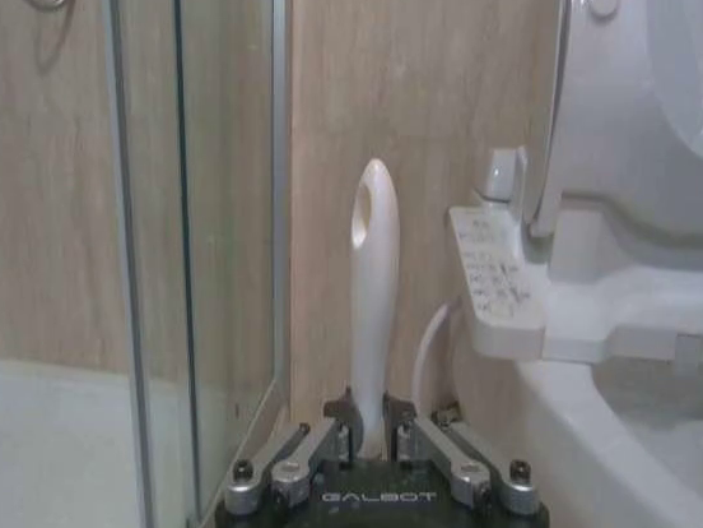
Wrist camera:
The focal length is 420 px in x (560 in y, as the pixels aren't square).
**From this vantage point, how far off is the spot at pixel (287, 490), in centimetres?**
Roughly 12.2 cm.

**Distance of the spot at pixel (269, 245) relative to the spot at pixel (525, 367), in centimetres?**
Best guess: 57.3 cm.

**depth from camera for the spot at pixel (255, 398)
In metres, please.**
0.805 m, roughly.

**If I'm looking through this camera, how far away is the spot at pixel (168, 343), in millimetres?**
It's roughly 459 mm from the lens.

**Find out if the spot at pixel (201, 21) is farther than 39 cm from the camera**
yes

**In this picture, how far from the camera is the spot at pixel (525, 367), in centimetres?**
Somewhere near 46.6 cm.

